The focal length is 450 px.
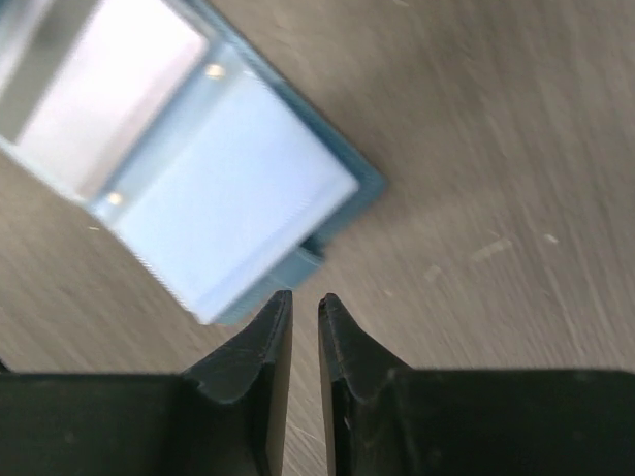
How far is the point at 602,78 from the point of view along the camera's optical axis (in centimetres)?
16.1

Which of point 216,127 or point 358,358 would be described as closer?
point 358,358

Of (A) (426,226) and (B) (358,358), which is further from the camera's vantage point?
(A) (426,226)

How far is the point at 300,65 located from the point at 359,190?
0.176 ft

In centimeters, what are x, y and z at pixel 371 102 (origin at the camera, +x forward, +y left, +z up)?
(17.2, -2.1, 5.2)

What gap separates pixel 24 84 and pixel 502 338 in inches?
9.05

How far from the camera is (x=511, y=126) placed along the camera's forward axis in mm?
171

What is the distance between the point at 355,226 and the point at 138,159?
0.307 feet

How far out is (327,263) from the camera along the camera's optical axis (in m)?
0.204

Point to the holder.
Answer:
[168, 168]

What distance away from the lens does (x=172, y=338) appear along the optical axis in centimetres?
23.1

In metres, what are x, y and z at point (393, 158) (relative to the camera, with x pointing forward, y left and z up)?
(0.181, -0.031, 0.032)

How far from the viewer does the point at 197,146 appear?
0.174m

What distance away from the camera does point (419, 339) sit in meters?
0.218

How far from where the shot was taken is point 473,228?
0.191 metres

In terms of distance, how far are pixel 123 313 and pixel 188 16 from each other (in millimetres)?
146

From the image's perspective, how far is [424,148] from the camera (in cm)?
17.8

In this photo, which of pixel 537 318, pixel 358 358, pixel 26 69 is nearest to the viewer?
pixel 358 358
